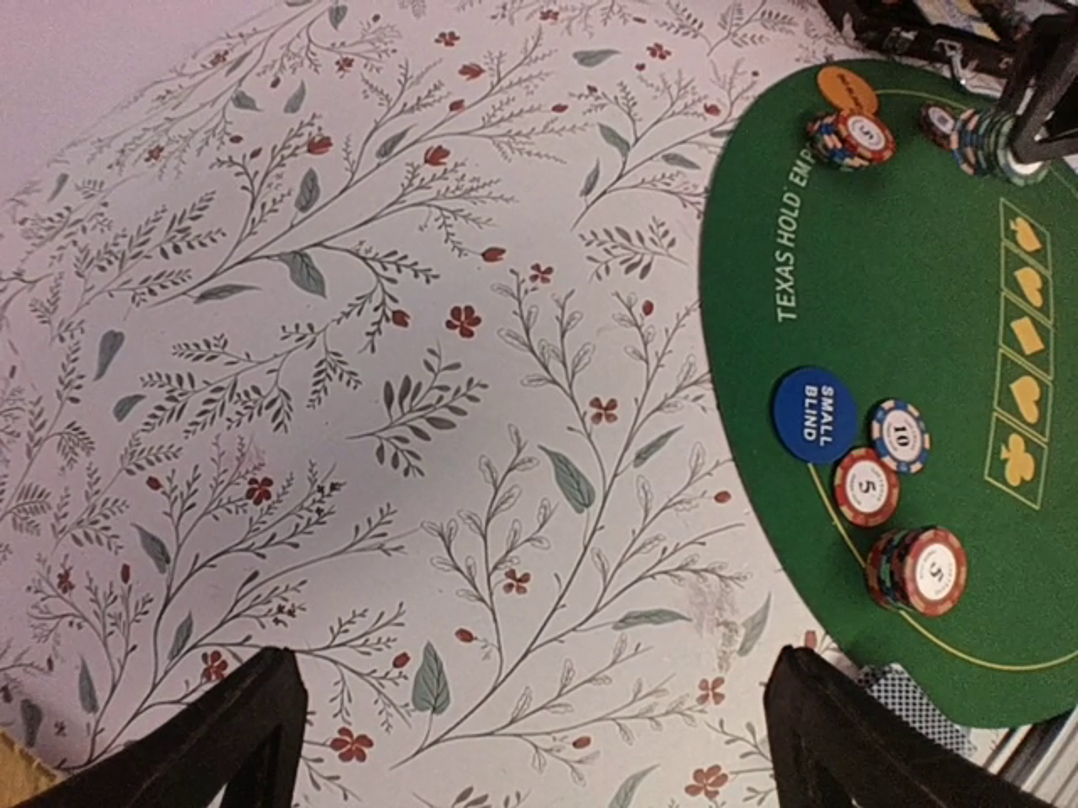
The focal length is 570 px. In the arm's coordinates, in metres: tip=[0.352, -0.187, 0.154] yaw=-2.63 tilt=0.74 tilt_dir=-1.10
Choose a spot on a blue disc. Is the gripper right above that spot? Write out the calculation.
Blue disc: at (814, 411)
Going straight down, the gripper lands at: (524, 614)
Gap right in the image ~ 0.142 m
Gap up in the image ~ 0.090 m
Image right, in the arm's axes = (cos(yaw), sin(yaw)) = (cos(-2.63), sin(-2.63)) = (-0.872, -0.490)
Image up, in the arm's axes = (-sin(yaw), cos(yaw)) = (0.490, -0.872)
Move = gap right * image right + gap up * image up = 0.142 * (-0.872, -0.490) + 0.090 * (0.490, -0.872) = (-0.080, -0.148) m
Target = tip + move = (0.352, -0.187) + (-0.080, -0.148) = (0.272, -0.335) m
Distance to move = sqrt((-0.080)**2 + (-0.148)**2) = 0.168 m
Lined up (within 0.02 m)? 0.168 >= 0.02, so no
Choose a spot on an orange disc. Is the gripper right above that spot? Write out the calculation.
Orange disc: at (844, 88)
Going straight down, the gripper lands at: (524, 614)
Gap right in the image ~ 0.224 m
Gap up in the image ~ 0.325 m
Image right, in the arm's axes = (cos(yaw), sin(yaw)) = (cos(-2.63), sin(-2.63)) = (-0.872, -0.490)
Image up, in the arm's axes = (-sin(yaw), cos(yaw)) = (0.490, -0.872)
Move = gap right * image right + gap up * image up = 0.224 * (-0.872, -0.490) + 0.325 * (0.490, -0.872) = (-0.036, -0.393) m
Target = tip + move = (0.352, -0.187) + (-0.036, -0.393) = (0.316, -0.580) m
Distance to move = sqrt((-0.036)**2 + (-0.393)**2) = 0.395 m
Lined up (within 0.02 m)? 0.395 >= 0.02, so no
